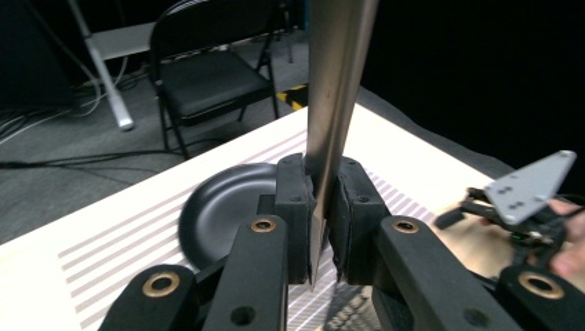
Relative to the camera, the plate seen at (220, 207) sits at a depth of 43.9 centimetres.
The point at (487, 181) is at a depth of 49.8 centimetres.
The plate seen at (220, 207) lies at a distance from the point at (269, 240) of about 38.9 centimetres.
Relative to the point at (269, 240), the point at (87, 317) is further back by 27.1 centimetres.
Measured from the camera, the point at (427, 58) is 91.5 centimetres away.
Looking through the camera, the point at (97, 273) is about 37.6 centimetres away.
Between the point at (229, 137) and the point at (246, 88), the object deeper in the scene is the point at (229, 137).
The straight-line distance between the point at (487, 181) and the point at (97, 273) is 59.7 centimetres.
